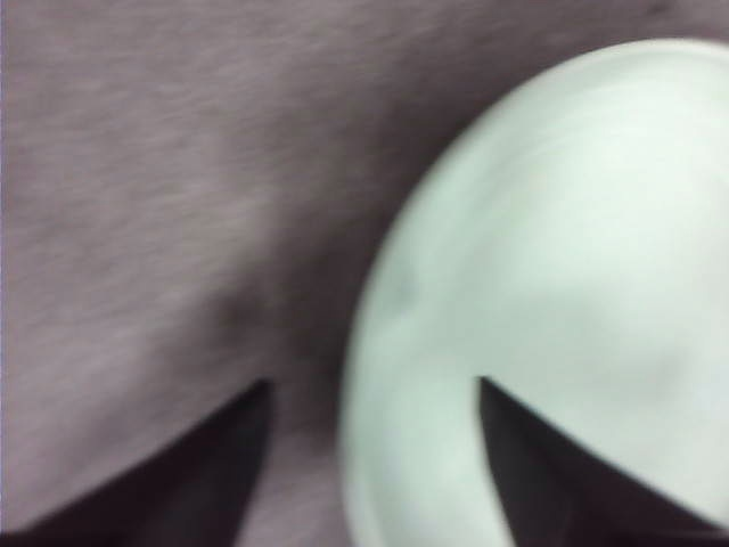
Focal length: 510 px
[request] How far from the camera would you say the spot at (369, 155) is? Round it.
[reply] 14 cm.
[request] Say the depth of the spot at (360, 359). Round it.
[reply] 12 cm.
[request] In the actual world, the spot at (360, 359) is how far from the spot at (369, 155)? Round it.
[reply] 6 cm.
[request] what's the gap in depth from the spot at (440, 293) to the spot at (709, 504)
Round it.
[reply] 4 cm.
